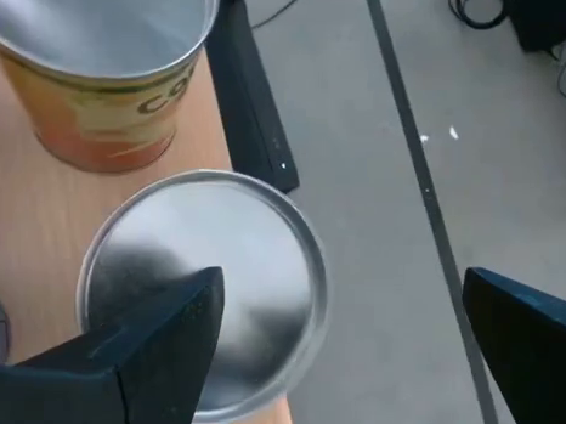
you need to point at the orange corn can located at [98, 66] - up or down in your camera picture?
up
How far is the silver-topped can located at [236, 242] from the fingertips, broken down into sideways, up-down and forward-back (cm)? Round it.
3 to the left; 1 up; 1 forward
How far in the gripper's pointing direction does the orange corn can located at [98, 66] lie beyond the fingertips (cm)? Round it. Leave out the unit.
2
left/right distance from the fingertips to the orange corn can located at [98, 66]
I need it in cm. Round it.
7 to the left
